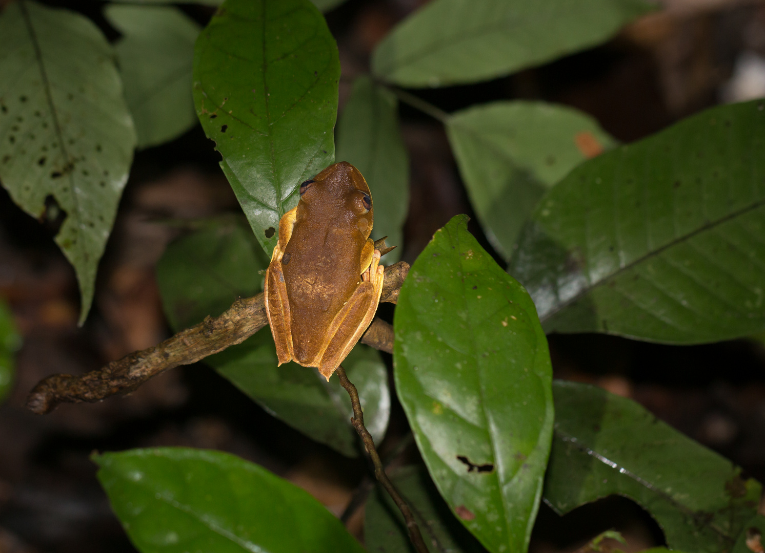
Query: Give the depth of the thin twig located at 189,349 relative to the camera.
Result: Approximately 5.6 in
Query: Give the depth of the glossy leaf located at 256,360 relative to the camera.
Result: Approximately 7.3 in
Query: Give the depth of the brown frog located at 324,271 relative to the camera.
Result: Approximately 6.2 in
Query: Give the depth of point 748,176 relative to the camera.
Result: Approximately 7.1 in
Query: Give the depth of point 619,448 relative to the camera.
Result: Approximately 6.9 in
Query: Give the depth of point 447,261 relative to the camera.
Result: Approximately 5.3 in
